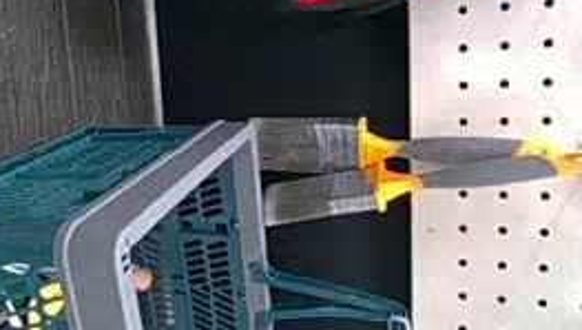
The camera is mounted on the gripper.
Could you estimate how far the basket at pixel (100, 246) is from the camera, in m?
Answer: 0.184 m or so.
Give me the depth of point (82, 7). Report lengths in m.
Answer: Approximately 0.387 m.
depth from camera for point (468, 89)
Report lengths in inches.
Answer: 15.3 in, roughly.
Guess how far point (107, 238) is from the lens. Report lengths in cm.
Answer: Close to 18.4 cm.
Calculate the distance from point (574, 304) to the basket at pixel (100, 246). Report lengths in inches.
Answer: Around 15.0 in, point to point.
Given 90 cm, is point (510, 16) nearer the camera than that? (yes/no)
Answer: Yes.
